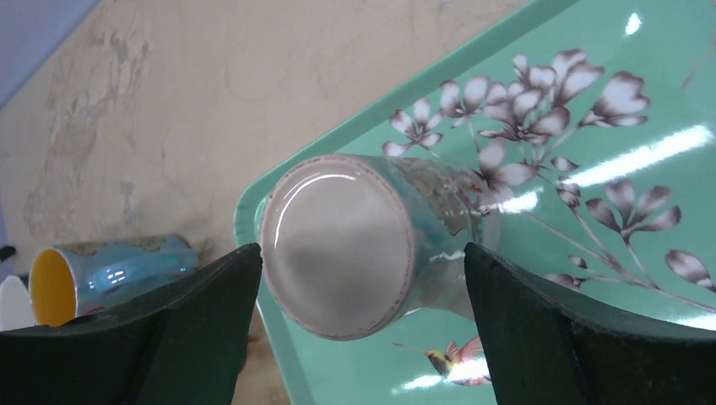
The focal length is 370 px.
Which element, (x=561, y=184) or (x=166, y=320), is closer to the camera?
(x=166, y=320)

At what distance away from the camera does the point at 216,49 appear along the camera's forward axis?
372 millimetres

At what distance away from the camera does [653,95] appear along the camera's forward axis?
0.21m

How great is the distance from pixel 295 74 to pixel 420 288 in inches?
10.02

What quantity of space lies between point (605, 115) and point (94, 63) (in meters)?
0.58

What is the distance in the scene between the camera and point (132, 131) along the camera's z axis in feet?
1.45

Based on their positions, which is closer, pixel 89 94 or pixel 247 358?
pixel 247 358

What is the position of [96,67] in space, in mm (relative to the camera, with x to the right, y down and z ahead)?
(-352, -185, 476)

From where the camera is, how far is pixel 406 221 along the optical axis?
12.8 cm

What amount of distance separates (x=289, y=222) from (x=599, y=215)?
18.5 cm

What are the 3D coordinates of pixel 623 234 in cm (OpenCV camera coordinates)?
(15.2, 1.6, 21.3)

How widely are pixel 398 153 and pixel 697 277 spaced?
0.19 meters

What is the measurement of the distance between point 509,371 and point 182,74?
42.4cm

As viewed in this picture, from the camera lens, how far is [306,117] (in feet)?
1.06

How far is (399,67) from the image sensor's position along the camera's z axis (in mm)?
281

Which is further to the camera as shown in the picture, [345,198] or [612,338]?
[345,198]

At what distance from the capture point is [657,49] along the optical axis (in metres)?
0.20

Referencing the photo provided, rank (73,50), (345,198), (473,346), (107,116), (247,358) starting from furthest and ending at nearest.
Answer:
(73,50)
(107,116)
(247,358)
(473,346)
(345,198)

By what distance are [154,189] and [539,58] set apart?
16.22 inches

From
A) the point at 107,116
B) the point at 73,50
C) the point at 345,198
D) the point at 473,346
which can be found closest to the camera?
the point at 345,198

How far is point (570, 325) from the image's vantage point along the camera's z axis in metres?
0.07

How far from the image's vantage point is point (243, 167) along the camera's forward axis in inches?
14.10

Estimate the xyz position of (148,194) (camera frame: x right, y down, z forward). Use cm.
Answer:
(-25.5, -1.5, 42.9)
